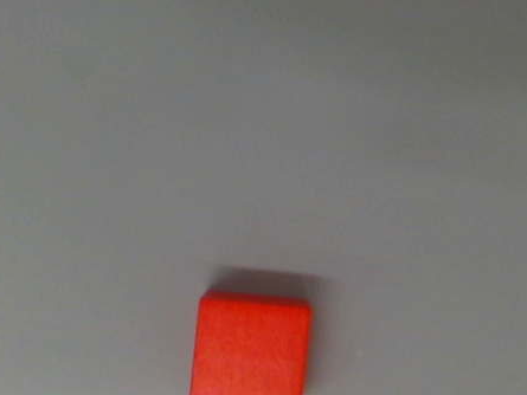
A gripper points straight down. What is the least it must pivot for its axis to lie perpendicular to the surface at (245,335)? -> 2°
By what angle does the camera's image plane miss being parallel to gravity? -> 87°
